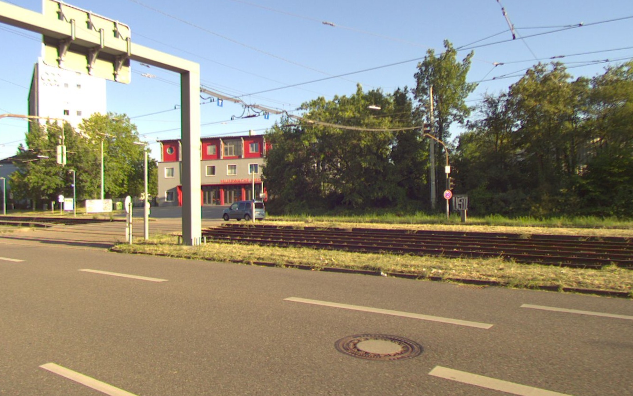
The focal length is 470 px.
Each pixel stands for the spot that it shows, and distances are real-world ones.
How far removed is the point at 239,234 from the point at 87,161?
213ft

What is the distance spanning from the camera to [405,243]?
16.4 metres

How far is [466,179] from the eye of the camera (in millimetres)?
43377

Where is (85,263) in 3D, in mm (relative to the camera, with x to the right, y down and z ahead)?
(-5789, 1594, 11580)

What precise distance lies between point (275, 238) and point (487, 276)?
11786mm

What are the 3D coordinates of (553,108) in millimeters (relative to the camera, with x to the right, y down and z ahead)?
(16696, -6135, 33836)

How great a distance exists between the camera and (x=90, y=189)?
74.3 meters

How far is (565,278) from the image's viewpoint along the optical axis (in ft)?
27.5

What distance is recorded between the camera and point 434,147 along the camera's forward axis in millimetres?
42326

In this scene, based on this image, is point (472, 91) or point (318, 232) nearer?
point (318, 232)

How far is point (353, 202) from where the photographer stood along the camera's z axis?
46.7 m

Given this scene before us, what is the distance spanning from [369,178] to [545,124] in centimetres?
1502

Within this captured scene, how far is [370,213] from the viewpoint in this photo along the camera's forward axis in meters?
41.3

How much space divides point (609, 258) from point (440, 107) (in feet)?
106

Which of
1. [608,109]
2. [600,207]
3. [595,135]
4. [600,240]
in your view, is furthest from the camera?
[595,135]

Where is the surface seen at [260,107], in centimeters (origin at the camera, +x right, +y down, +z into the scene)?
(-274, -426, 2264)

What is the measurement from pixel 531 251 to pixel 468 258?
12.6 ft

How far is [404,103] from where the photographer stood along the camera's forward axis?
145ft

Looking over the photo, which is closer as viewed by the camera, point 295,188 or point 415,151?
point 415,151

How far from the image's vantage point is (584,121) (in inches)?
1553

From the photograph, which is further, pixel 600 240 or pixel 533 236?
pixel 533 236

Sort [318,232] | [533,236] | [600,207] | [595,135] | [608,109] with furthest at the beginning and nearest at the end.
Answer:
[595,135], [608,109], [600,207], [318,232], [533,236]

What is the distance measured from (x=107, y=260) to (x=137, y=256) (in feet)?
5.05
